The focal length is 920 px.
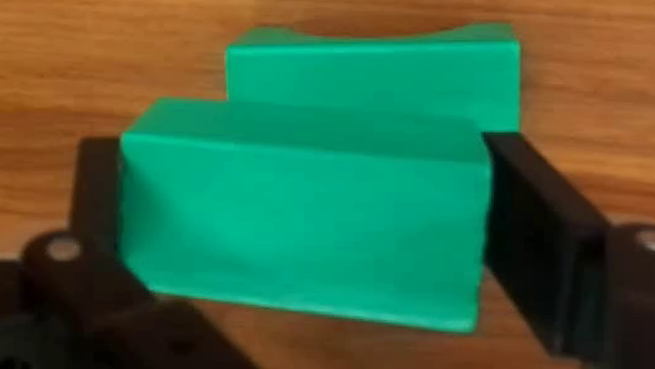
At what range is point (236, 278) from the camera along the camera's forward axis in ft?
0.57

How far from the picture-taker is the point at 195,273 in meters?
0.17

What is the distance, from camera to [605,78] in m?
0.24

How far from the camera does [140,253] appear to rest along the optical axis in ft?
0.56

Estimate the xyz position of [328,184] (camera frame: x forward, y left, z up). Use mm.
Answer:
(166, 0, 0)

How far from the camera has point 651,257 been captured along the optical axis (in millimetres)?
131

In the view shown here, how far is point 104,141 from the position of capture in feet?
0.51

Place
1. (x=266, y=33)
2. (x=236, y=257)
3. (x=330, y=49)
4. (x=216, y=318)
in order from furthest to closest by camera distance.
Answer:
(x=216, y=318) > (x=266, y=33) > (x=330, y=49) > (x=236, y=257)

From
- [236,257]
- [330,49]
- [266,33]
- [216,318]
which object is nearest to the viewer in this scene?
[236,257]

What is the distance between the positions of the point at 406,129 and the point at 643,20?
9.0cm

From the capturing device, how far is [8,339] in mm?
111

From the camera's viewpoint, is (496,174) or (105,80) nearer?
(496,174)

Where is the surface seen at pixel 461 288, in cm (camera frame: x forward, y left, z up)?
(16.8, -2.2, -1.7)

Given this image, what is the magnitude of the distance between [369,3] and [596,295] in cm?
12.3

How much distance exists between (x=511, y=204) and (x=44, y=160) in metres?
0.15

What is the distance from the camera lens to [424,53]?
205 mm

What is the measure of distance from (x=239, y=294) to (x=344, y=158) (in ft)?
0.11

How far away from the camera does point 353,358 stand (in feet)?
0.91

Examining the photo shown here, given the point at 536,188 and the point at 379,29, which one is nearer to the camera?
the point at 536,188

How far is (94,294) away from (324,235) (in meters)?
0.07

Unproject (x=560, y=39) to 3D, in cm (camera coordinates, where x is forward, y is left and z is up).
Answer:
(24.1, -5.7, 3.7)

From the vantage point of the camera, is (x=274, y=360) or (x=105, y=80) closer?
(x=105, y=80)

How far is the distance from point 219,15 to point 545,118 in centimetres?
8.8
